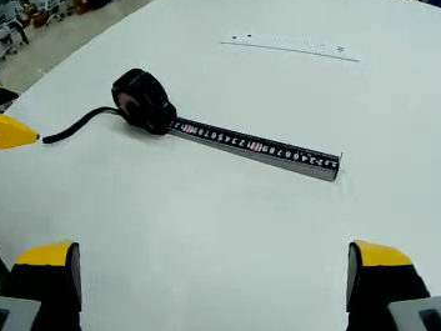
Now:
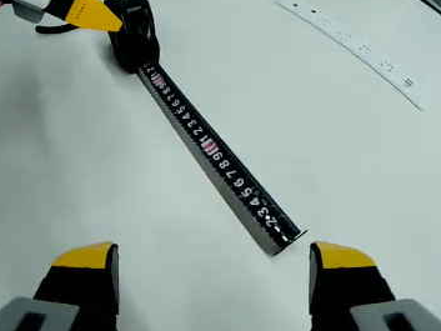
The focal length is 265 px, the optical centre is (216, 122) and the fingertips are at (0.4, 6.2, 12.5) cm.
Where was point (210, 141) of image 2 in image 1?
[254, 143]
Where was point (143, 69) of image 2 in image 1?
[171, 127]
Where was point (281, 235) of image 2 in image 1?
[331, 164]
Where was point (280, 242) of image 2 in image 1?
[333, 168]
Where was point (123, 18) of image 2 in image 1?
[144, 95]
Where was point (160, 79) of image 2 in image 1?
[190, 127]
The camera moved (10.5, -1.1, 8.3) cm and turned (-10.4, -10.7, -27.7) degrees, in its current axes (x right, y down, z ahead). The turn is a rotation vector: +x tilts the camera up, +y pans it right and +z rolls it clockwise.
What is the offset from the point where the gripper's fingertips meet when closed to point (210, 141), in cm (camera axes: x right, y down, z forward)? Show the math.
In image 1: (254, 143)
Lens distortion: small
Without the rotation = (254, 143) rotated by (10.4, 10.7, 27.7) degrees = (301, 124)
Shift in x = 301 - 210 = 91 px
Pixels from centre = 301 - 216 = 85 px
Depth = (focal length * move right - pixels from centre * move ahead) / shift = (265 * 10.5 - 85 * 8.3) / 91 = (2782.5 - 705.5) / 91 = 2077 / 91 = 22.8 cm
Right of the camera = (x - centre x) * depth / focal length = (210 - 216) * 22.8 / 265 = -0.5 cm
Down from the camera = (y - centre y) * depth / focal length = (141 - 122) * 22.8 / 265 = 1.6 cm
Offset = (right, down, depth) - fingertips = (-0.5, 1.6, 22.8) - (0.4, 6.2, 12.5) = (-0.9, -4.6, 10.3) cm
Would the fingertips close on that exact spot? no
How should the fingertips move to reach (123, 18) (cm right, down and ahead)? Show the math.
In image 1: (144, 95)
Lens distortion: too large to triangulate
Estimated depth: about 24.6 cm
Right of the camera: about -9.6 cm
Down from the camera: about -10.7 cm
Offset = (right, down, depth) - fingertips = (-9.6, -10.7, 24.6) - (0.4, 6.2, 12.5) = (-10.0, -16.9, 12.1) cm
Would the fingertips close on that exact spot? no
